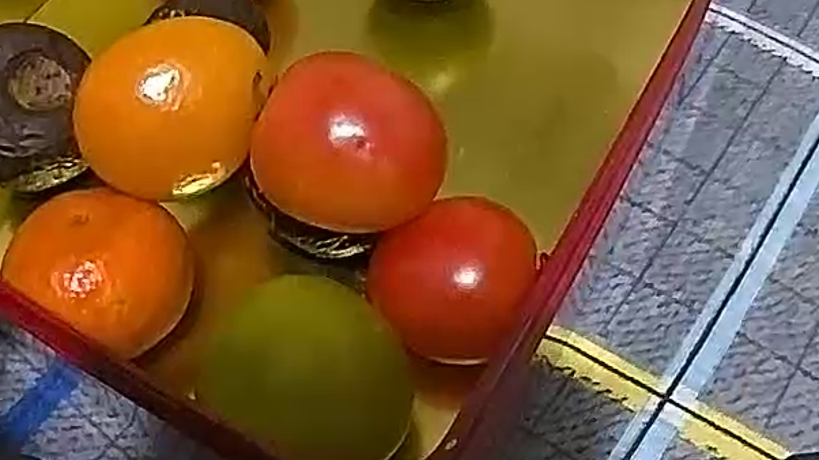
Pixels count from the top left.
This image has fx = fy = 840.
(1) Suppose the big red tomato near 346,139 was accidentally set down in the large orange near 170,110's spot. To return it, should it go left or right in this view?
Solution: Right.
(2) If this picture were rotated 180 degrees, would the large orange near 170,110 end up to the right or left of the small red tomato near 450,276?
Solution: Right.
